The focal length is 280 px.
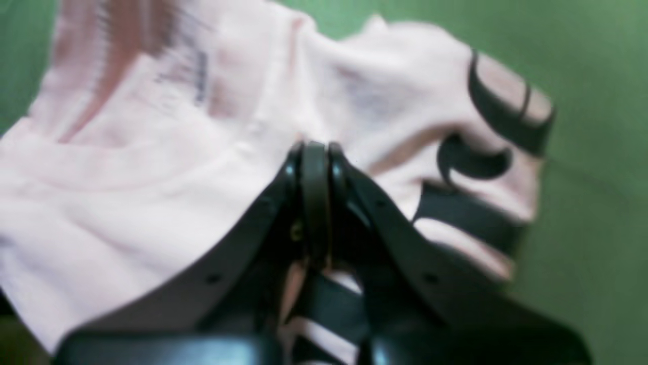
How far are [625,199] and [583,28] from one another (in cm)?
8.9

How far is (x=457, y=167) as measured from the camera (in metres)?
0.121

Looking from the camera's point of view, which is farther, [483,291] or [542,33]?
[542,33]

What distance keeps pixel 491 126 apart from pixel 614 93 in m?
0.074

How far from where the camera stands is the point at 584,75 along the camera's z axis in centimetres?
13.7

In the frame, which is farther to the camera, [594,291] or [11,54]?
[11,54]

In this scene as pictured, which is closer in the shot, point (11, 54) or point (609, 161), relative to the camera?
point (609, 161)

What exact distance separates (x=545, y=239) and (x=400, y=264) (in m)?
0.106

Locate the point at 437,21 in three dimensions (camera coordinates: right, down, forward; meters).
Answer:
(0.062, -0.088, 0.151)

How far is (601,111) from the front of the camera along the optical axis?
0.133m

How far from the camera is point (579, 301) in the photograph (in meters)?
0.121

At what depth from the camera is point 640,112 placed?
0.431ft

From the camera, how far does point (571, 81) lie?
13.7 centimetres

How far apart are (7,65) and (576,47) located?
14.11 inches

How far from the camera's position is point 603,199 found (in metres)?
0.127

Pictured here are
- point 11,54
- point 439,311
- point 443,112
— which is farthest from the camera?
point 11,54

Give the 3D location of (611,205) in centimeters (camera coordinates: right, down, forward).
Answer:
(13.2, 1.0, 12.6)

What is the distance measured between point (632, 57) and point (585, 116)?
4.0 centimetres

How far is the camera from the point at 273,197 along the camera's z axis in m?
0.086

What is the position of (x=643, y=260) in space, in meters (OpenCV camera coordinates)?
(0.143, 0.035, 0.122)

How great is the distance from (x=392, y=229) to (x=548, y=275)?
102 mm

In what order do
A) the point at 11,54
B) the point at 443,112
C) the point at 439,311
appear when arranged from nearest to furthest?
1. the point at 439,311
2. the point at 443,112
3. the point at 11,54

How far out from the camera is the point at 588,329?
0.120 meters
